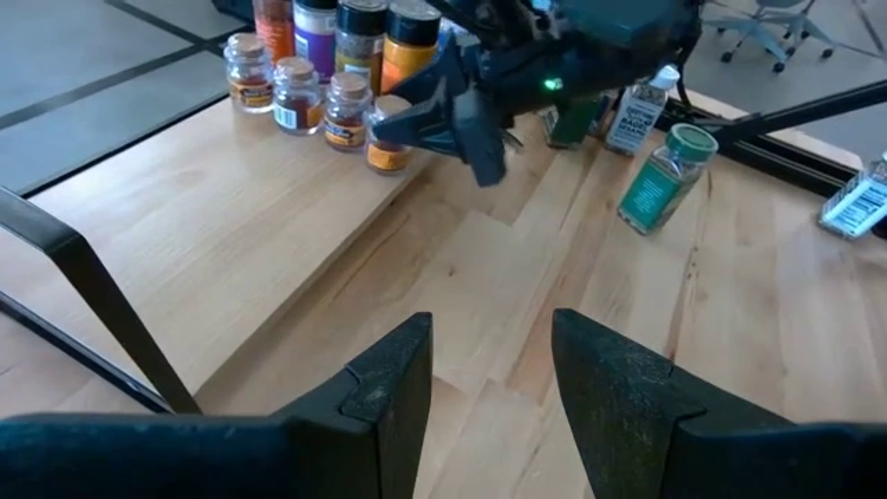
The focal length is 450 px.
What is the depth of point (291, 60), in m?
0.379
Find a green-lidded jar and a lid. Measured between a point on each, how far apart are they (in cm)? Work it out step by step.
Green-lidded jar: pixel (670, 173), depth ≈ 42.7 cm
Lid: pixel (690, 140), depth ≈ 40.8 cm
Offset across the image ≈ 2.9 cm
Depth offset = 42.7 - 40.8 = 1.9 cm
Straight-line distance = √(offset across the image² + depth offset²) = √(2.9² + 1.9²) = 3.5 cm
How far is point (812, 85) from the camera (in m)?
3.199
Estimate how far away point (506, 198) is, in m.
0.475
